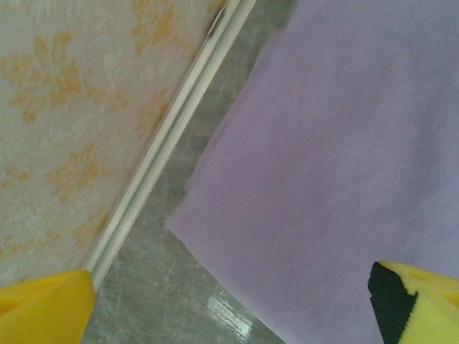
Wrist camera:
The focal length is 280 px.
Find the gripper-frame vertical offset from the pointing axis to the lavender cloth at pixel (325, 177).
2.4 centimeters down
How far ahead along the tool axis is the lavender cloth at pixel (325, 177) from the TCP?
about 12.3 centimeters
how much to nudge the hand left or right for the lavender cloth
7.3 centimeters to the right
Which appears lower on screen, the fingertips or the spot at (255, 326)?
the spot at (255, 326)
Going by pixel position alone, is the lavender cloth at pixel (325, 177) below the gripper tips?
no
